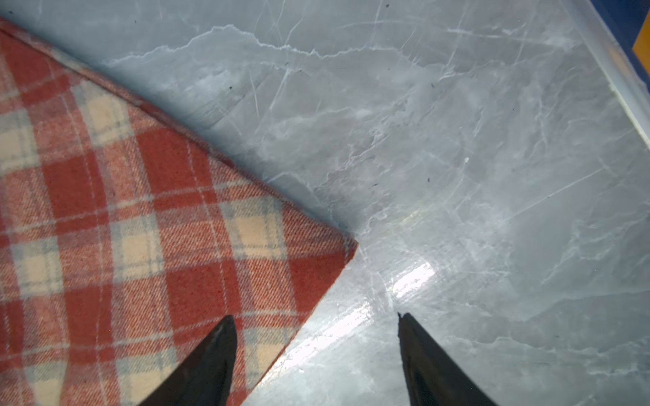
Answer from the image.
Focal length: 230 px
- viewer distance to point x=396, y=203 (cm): 16
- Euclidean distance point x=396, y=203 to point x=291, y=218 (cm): 7
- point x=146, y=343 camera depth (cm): 16
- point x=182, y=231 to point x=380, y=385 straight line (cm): 18
